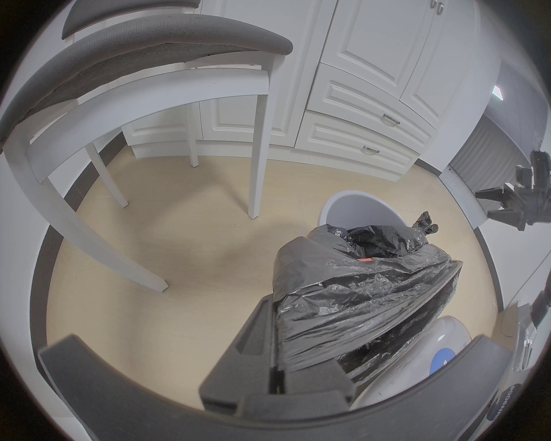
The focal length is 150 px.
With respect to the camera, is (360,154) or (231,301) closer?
(231,301)

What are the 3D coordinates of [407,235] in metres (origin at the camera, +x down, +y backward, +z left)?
(0.025, -0.206, -0.229)

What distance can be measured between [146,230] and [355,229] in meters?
0.58

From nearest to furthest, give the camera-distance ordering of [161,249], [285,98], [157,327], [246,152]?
[157,327] < [161,249] < [285,98] < [246,152]

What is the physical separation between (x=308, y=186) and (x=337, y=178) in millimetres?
202

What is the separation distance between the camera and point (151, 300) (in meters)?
0.28

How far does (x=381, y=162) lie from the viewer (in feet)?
2.31

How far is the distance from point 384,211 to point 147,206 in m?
0.70

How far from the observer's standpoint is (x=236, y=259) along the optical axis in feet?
1.28

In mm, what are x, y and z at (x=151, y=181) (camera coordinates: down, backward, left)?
(-163, -490, 508)

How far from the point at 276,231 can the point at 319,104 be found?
50.4 cm

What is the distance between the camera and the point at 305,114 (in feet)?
1.65

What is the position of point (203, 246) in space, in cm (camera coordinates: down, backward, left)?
(7.0, -39.4, 20.4)

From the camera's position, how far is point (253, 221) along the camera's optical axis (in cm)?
47.1

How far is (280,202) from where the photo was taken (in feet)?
1.77

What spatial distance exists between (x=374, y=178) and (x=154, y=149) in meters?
1.22

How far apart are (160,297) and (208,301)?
0.13m

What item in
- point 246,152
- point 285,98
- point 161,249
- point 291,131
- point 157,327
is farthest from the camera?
point 246,152

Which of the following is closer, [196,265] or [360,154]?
[196,265]

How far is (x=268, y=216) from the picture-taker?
1.619ft

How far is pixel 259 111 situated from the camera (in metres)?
0.22

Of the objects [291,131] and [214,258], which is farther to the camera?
[291,131]

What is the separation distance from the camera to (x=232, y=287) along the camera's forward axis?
0.35 metres
